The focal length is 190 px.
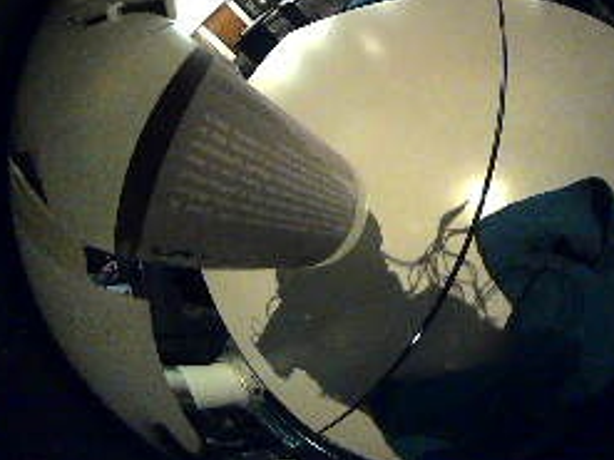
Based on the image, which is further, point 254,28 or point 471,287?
point 254,28

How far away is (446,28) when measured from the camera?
125mm

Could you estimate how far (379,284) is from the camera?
16.7 centimetres

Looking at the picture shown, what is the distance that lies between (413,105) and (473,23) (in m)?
0.23

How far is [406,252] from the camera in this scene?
155 millimetres

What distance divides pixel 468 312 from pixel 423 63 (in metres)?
0.30

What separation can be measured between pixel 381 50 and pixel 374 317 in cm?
39.2

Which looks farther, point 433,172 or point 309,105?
point 309,105

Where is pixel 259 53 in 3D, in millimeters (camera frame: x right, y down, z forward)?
(-691, -1956, 1562)

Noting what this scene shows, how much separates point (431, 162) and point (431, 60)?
170mm

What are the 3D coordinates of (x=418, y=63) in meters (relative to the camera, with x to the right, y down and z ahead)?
(0.151, -0.225, 0.159)

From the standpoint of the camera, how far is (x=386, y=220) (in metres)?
0.17

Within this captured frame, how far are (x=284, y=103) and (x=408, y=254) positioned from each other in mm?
383

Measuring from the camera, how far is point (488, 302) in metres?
0.11

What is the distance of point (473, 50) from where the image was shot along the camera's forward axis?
0.10 meters

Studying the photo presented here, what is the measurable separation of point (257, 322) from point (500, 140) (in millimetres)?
360

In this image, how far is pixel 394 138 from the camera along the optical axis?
0.577 feet

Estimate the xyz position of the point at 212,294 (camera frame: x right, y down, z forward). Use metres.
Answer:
(-0.180, 0.130, 0.354)

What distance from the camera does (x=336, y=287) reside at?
19.5cm

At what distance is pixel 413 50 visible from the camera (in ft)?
0.54
